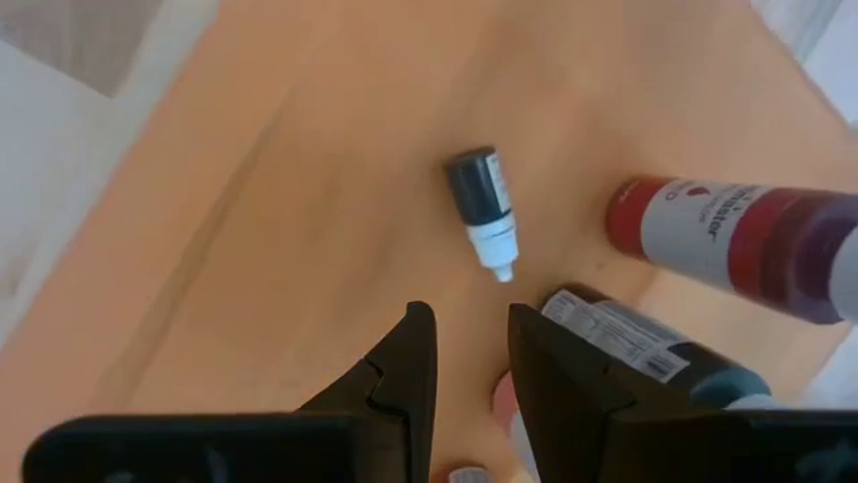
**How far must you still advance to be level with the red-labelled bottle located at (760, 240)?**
~1.2 centimeters.

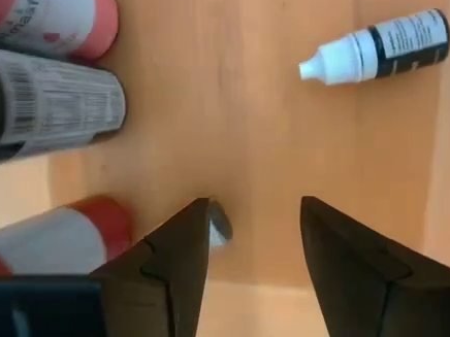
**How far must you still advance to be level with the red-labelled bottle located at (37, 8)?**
~0.6 centimeters.

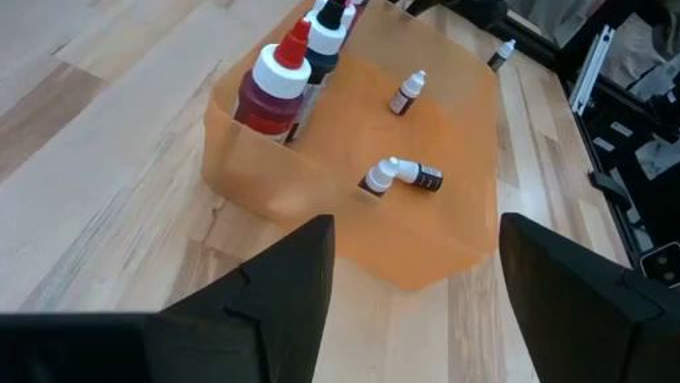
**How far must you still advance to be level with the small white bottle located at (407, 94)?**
~30.5 centimeters.

